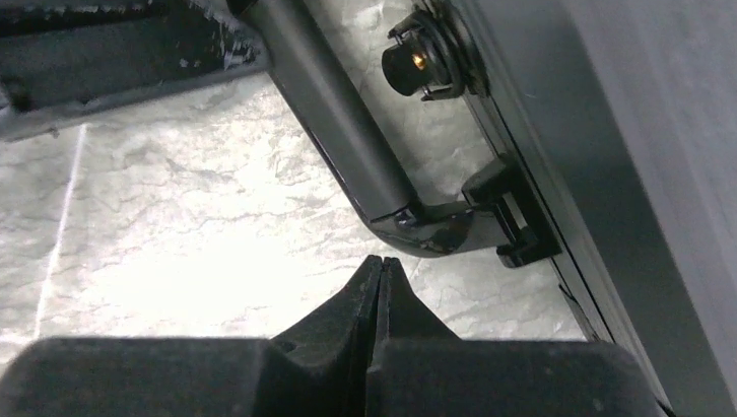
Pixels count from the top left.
Report the depth value at pixel (249, 43).
[1] 3.5 inches
[2] 17.2 inches
[3] 10.1 inches
[4] 5.9 inches
-> [4]
How far does the camera sit from pixel (215, 322)?
[1] 12.3 inches
[2] 3.6 inches
[3] 5.4 inches
[4] 8.1 inches
-> [4]
I want to know how far pixel (311, 249) is from pixel (249, 43).
[1] 3.5 inches
[2] 7.1 inches
-> [1]
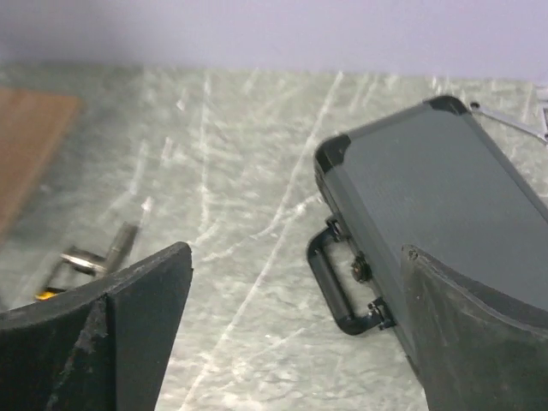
Report the depth value at pixel (72, 76).
[1] 57.8 inches
[2] 14.3 inches
[3] 7.1 inches
[4] 28.8 inches
-> [4]
How far does the camera sit from pixel (253, 241)?
[1] 33.9 inches
[2] 88.2 inches
[3] 21.0 inches
[4] 54.6 inches
-> [3]
I want to know how far pixel (72, 76) is from pixel (213, 65).
[1] 95.0 inches
[2] 45.9 inches
[3] 10.7 inches
[4] 22.1 inches
-> [3]
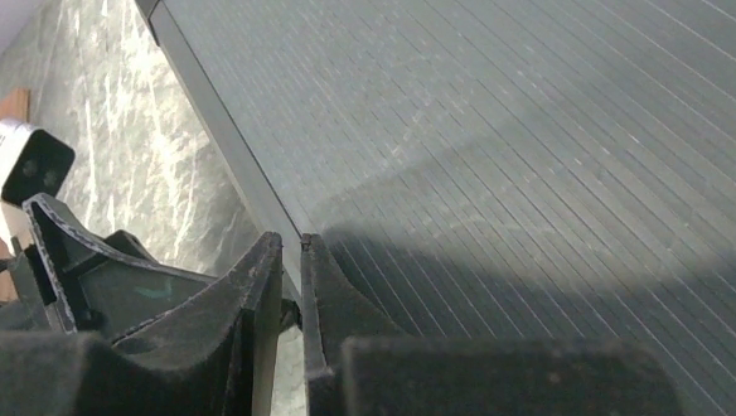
Report the depth value at pixel (316, 22).
[1] 6.4 inches
[2] 3.6 inches
-> [1]
How far does the camera sit from pixel (551, 87)?
[1] 10.3 inches
[2] 2.2 inches
[3] 1.0 inches
[4] 4.8 inches
-> [4]
I want to know how far pixel (442, 172) is from pixel (551, 87).
[1] 1.2 inches
[2] 2.6 inches
-> [1]
